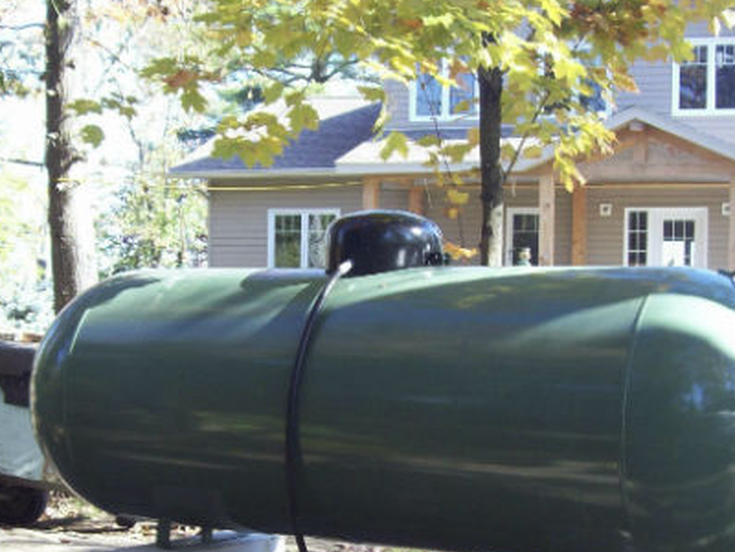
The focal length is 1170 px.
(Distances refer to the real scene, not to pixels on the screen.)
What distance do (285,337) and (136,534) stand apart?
428cm

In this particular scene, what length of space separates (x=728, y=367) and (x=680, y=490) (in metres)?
0.45

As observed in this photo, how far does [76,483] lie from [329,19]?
2562 mm

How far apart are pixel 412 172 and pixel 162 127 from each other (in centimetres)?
1816

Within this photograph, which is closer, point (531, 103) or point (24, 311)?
point (531, 103)

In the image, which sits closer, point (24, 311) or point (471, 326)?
point (471, 326)

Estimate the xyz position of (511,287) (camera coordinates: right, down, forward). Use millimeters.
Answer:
(553, 46, 4540)

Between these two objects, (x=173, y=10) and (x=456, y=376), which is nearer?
(x=456, y=376)

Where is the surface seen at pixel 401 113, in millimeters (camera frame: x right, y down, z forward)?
(616, -2981, 21626)

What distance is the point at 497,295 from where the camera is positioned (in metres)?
4.52

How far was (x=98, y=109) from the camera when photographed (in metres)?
6.53

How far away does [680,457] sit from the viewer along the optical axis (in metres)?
4.02

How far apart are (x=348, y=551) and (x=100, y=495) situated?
9.79 ft

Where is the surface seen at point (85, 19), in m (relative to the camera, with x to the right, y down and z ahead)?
(-2.46, -2.23, 10.14)

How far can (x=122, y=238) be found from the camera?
36.0 meters

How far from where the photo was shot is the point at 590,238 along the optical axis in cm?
2086

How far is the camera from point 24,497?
902 centimetres

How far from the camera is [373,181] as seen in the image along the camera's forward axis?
65.7 feet

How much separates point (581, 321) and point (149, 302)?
2.04 metres

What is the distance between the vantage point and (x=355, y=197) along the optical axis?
2186 cm

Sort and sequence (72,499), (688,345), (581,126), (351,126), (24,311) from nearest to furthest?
1. (688,345)
2. (581,126)
3. (72,499)
4. (351,126)
5. (24,311)

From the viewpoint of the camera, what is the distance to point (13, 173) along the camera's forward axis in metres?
27.7

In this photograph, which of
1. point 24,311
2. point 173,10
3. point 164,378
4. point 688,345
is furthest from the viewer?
point 24,311
